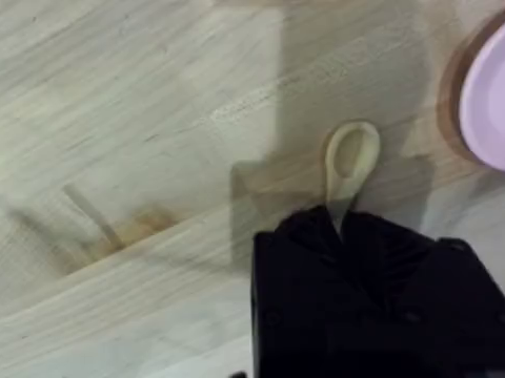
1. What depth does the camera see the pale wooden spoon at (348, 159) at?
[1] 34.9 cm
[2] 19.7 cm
[2] 19.7 cm
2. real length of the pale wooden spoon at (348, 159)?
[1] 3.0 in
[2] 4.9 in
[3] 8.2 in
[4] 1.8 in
[4] 1.8 in
